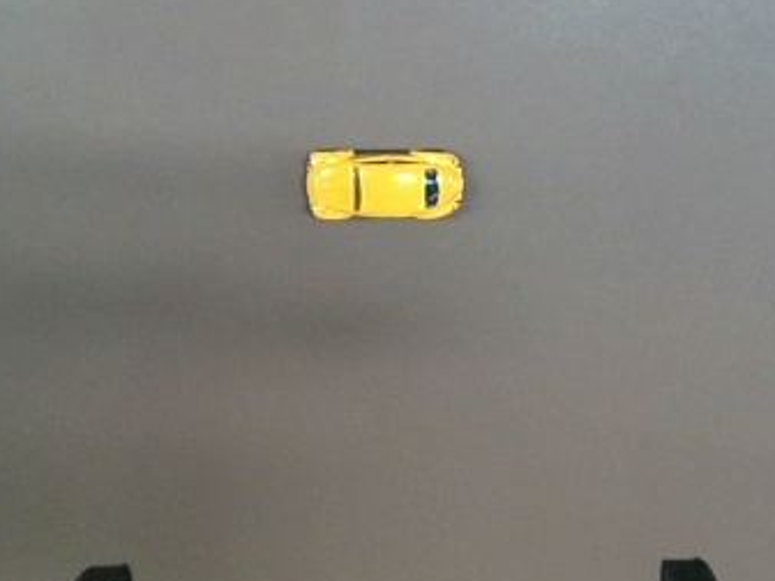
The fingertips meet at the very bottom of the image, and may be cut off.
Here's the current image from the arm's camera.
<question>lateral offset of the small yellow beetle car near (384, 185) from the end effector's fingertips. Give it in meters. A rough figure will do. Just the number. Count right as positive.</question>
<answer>-0.04</answer>
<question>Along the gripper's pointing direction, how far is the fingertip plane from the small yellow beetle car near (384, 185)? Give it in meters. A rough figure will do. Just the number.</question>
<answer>0.43</answer>
